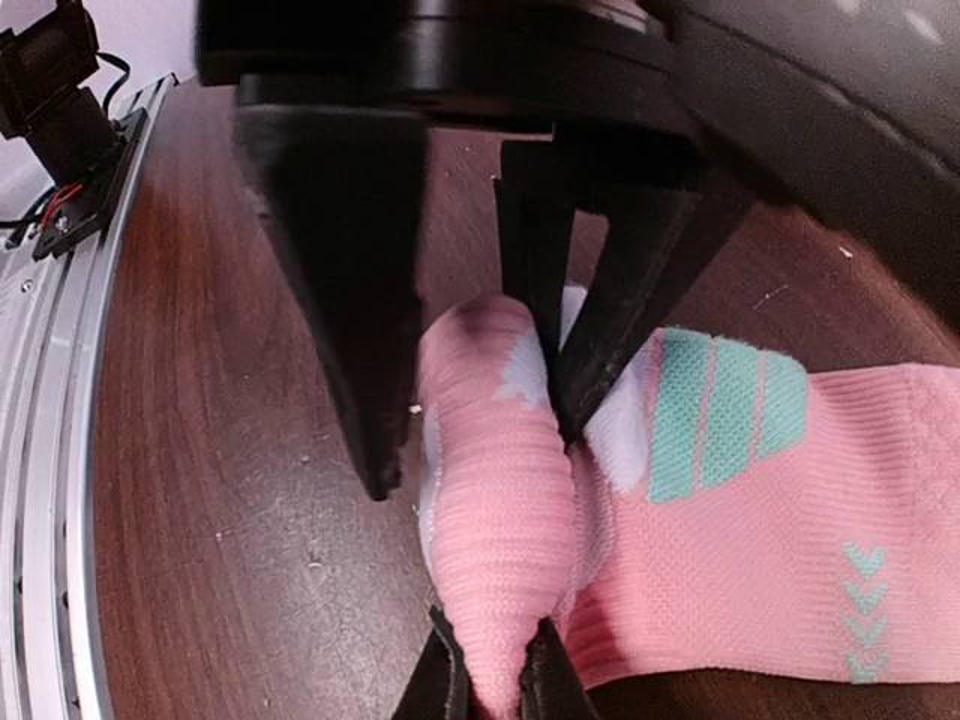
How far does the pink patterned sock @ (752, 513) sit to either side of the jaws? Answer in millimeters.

60 millimeters to the right, more or less.

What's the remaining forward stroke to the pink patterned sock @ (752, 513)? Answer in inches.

0.7 inches in the pointing direction.

